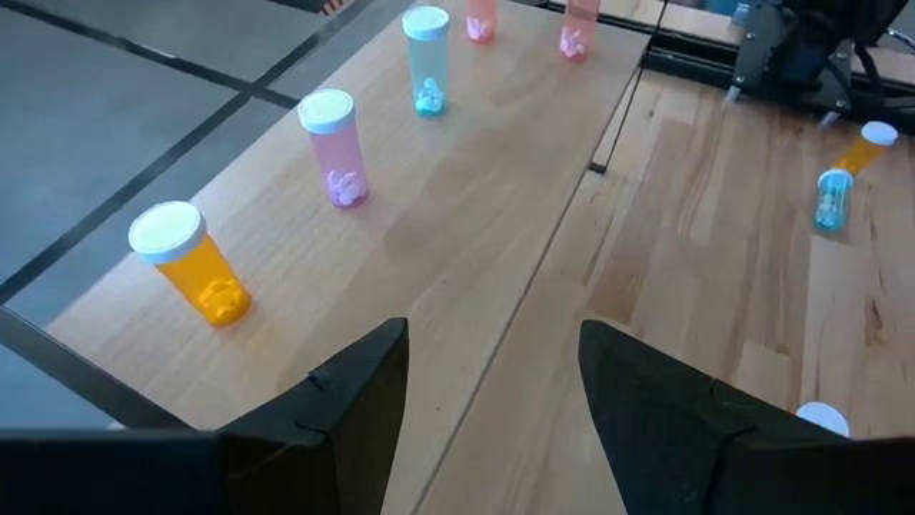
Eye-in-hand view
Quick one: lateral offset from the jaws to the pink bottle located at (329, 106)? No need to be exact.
7 centimeters to the left.
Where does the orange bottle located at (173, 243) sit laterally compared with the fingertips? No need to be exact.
12 centimeters to the left.
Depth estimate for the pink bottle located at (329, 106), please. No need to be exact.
About 22 centimeters.
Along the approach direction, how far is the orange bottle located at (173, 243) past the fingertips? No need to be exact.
About 7 centimeters.
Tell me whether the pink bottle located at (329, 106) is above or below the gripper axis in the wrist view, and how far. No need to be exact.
5 centimeters up.
